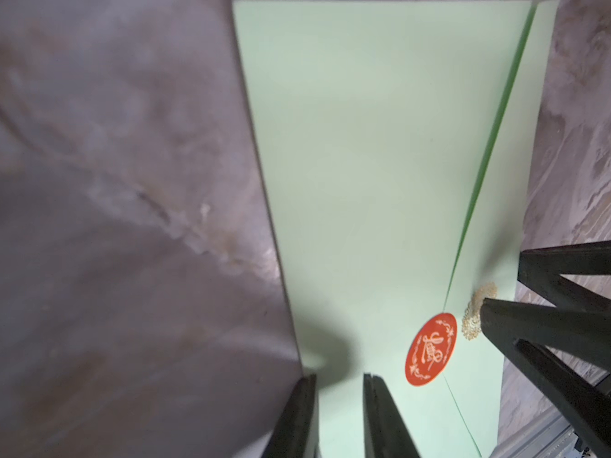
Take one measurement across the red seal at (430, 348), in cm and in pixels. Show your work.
True span ≈ 3.1 cm
Opposite edges: (411, 384), (450, 314)
Span in the image = √((450 - 411)² + (384 - 314)²) = 80 px
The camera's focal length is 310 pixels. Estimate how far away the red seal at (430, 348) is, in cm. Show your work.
Depth = focal length × true span / span in the image = 310 × 3.1 / 80 = 12.0 cm
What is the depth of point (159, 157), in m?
0.06
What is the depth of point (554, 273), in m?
0.13
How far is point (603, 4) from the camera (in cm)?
12.4
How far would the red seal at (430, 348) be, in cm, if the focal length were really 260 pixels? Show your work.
Depth = focal length × true span / span in the image = 260 × 3.1 / 80 = 10.1 cm
